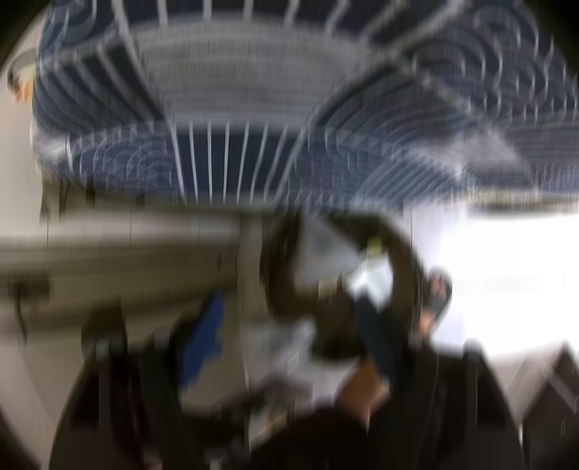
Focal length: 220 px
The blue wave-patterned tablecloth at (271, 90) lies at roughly 7.4 centimeters from the camera.
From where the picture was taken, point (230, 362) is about 100.7 centimeters away.
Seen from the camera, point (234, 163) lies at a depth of 13.2 centimeters.
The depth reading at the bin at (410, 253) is 26.0 centimeters.
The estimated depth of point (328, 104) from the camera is 8.5 centimeters.
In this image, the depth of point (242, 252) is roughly 106.3 centimeters.
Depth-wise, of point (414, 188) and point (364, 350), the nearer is point (414, 188).
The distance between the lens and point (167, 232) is 72.8 centimeters.
